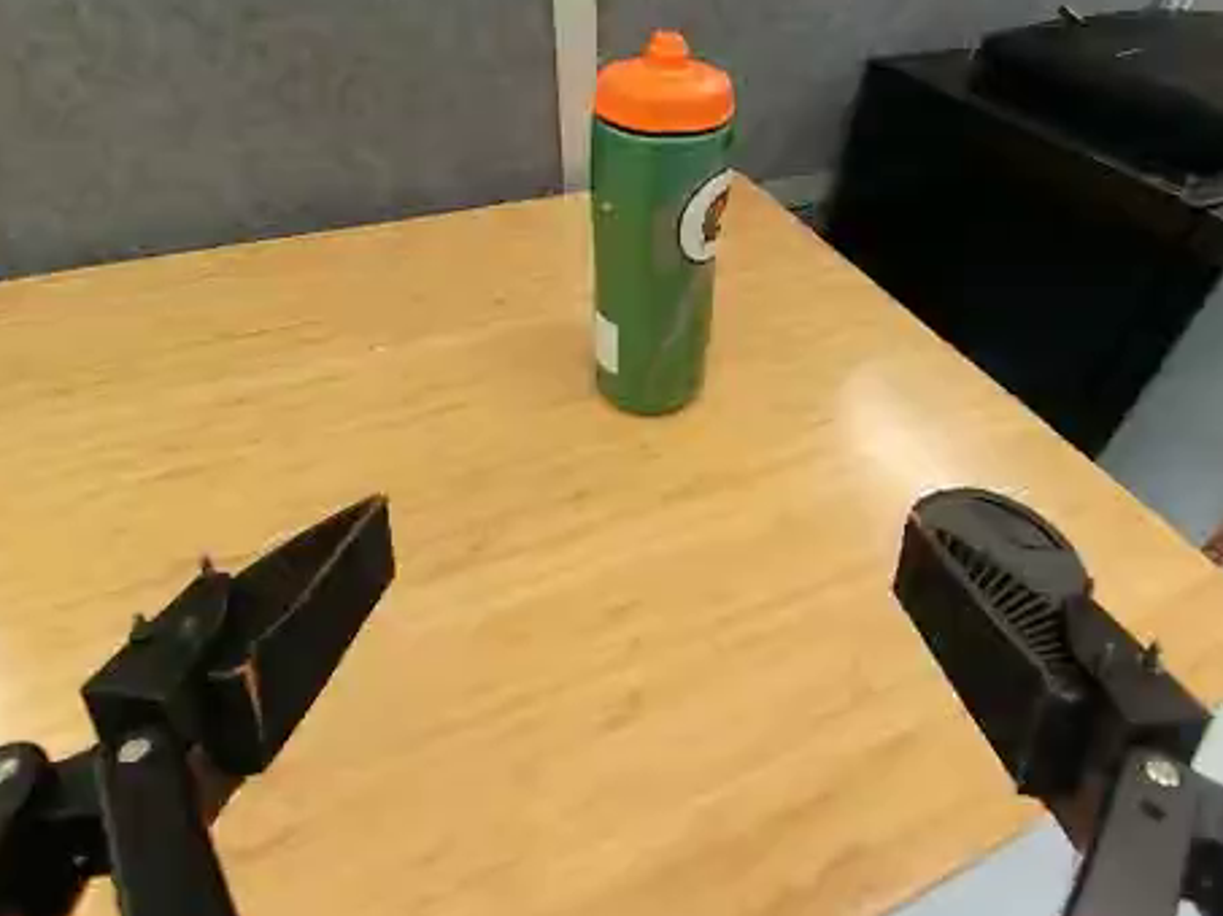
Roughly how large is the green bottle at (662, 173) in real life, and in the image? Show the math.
Actual size ≈ 21.8 cm
Edge pixels: (662, 31), (662, 414)
Size in pixels = 414 - 31 = 383 px
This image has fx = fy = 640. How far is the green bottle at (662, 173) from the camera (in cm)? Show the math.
Depth = focal length * actual size / size in pixels = 640 * 21.8 / 383 = 36.4 cm
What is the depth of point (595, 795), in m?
0.25
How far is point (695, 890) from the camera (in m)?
0.23
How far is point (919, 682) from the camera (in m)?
0.29
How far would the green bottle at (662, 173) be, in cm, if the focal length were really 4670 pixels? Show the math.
Depth = focal length * actual size / size in pixels = 4670 * 21.8 / 383 = 265.8 cm
